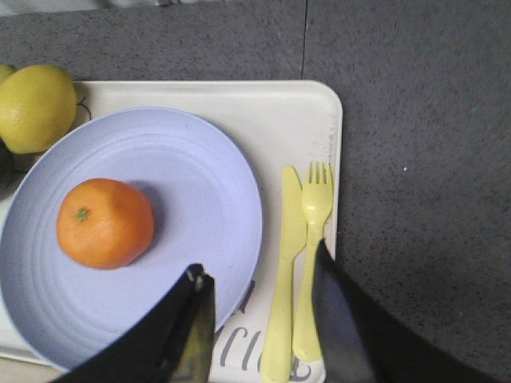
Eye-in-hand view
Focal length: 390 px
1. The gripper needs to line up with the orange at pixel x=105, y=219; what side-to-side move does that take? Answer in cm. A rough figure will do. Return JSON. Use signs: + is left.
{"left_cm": 11}
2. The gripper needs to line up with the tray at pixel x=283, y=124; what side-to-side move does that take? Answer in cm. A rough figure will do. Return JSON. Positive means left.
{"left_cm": -2}
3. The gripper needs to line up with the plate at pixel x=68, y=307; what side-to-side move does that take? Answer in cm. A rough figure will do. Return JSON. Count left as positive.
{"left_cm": 16}
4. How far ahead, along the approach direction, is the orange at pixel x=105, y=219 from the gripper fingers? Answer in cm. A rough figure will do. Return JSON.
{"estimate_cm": 15}
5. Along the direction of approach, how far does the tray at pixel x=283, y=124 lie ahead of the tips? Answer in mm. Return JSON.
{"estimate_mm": 249}
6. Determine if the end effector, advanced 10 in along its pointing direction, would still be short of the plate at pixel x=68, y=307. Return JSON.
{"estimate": false}
